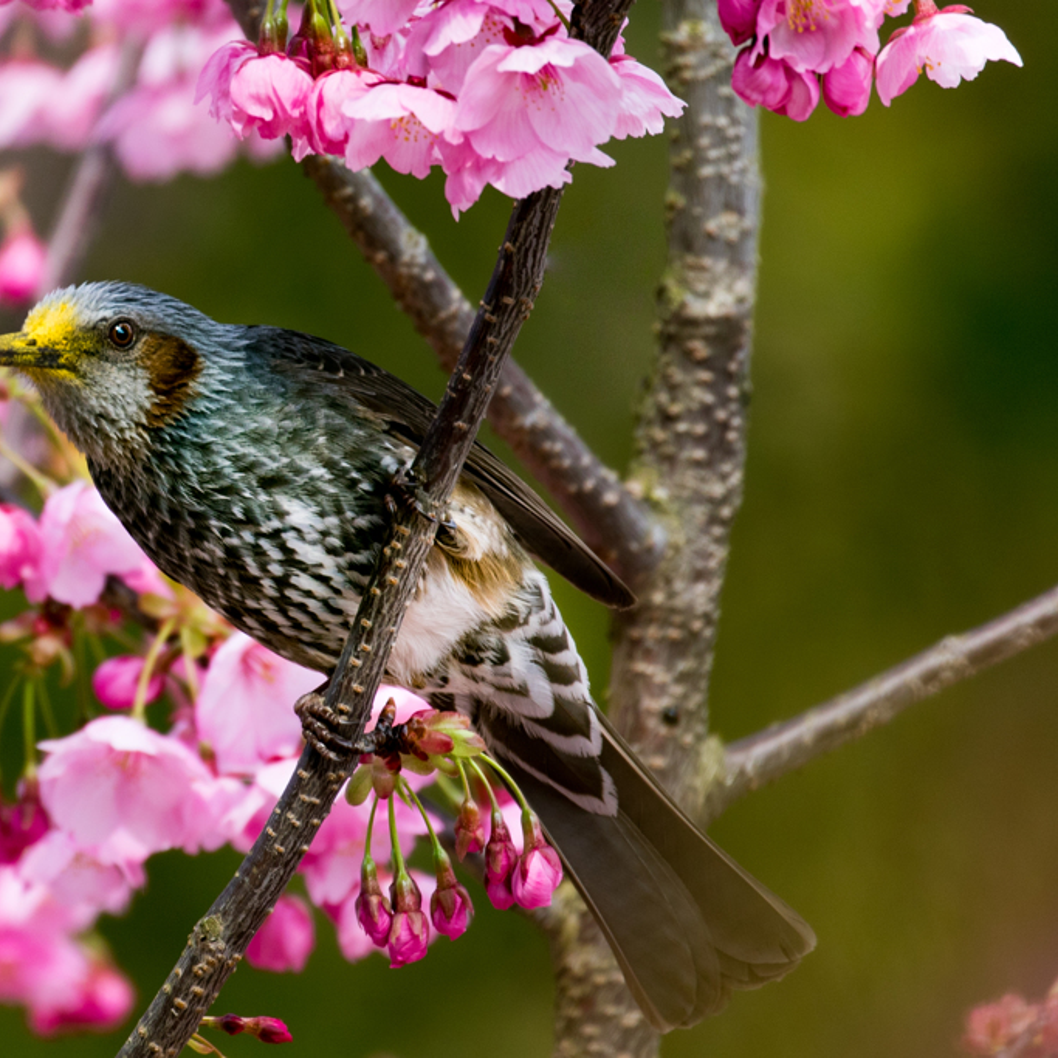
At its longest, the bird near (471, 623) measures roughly 25.5 cm.
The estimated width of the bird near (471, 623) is 7.0 cm.
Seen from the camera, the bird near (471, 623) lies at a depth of 58.4 cm.
